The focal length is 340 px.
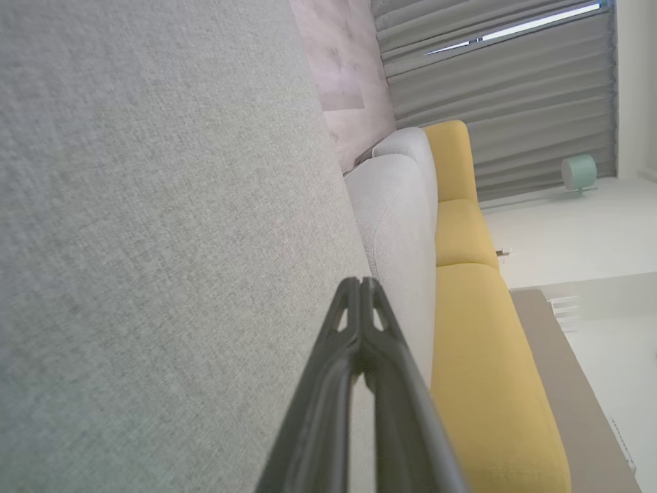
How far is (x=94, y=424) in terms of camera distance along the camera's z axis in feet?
0.372

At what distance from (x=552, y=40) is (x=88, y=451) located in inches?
155.28

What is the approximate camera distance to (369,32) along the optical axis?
2840 millimetres

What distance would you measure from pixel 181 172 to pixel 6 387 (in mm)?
104

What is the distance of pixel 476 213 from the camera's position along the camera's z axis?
234.6cm

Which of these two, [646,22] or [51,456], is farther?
[646,22]

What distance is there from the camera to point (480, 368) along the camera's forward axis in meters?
0.985

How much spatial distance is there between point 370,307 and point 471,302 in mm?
1394

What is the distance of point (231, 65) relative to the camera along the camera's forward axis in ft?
0.719

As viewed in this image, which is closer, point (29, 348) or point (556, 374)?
point (29, 348)

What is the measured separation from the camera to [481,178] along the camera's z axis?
3456 mm

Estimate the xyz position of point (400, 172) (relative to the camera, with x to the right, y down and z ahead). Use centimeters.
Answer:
(25.6, -26.6, 119.4)

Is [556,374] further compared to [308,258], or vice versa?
[556,374]

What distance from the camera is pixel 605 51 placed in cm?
275.0

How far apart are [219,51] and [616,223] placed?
292.1 cm

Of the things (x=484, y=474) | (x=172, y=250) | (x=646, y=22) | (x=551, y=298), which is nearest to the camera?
(x=172, y=250)

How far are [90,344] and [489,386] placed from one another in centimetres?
103.5

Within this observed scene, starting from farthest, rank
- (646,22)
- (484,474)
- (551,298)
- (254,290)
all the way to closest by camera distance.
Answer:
(646,22) → (551,298) → (484,474) → (254,290)

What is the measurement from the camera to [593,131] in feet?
9.822

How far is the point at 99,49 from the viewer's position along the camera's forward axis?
0.455 feet

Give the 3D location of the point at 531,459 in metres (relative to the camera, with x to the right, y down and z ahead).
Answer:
(0.471, 0.498, 0.707)

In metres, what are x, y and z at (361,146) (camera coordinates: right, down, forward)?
(0.200, -0.594, 2.018)

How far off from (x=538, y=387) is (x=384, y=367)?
111.7 centimetres
